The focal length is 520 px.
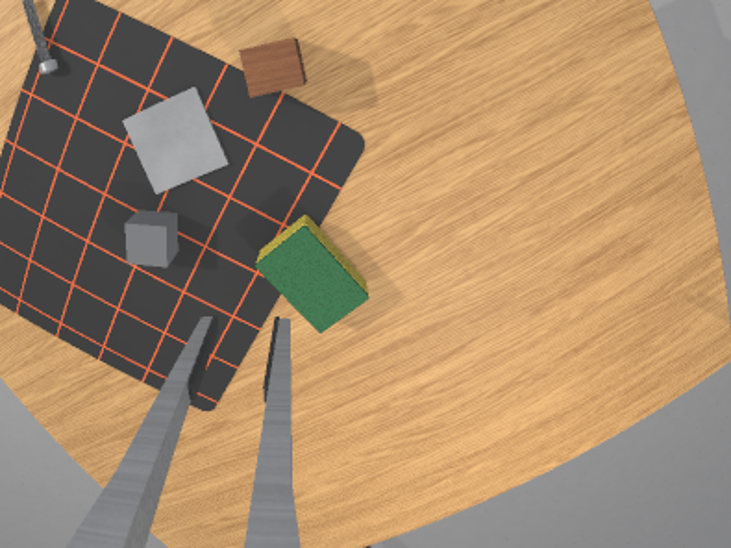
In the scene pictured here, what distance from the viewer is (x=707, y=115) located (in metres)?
1.443

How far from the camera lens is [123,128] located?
0.454 m

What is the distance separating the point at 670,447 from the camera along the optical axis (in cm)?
206.4

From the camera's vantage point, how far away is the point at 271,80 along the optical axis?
39.2 centimetres

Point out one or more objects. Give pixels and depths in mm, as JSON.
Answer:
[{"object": "block", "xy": [272, 67], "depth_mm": 388}, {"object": "tile", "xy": [176, 141], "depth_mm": 460}, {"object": "bolt", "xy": [39, 37], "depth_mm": 394}, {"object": "cube", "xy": [152, 237], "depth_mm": 460}, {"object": "sponge", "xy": [311, 274], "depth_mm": 490}]

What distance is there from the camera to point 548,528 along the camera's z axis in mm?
2205

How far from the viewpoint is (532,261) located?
21.51 inches

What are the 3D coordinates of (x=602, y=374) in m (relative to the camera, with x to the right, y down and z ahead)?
(0.305, 0.133, 0.622)

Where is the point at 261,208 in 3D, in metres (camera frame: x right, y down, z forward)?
(-0.101, -0.064, 0.499)

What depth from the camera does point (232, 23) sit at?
424mm

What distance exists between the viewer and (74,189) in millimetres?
474
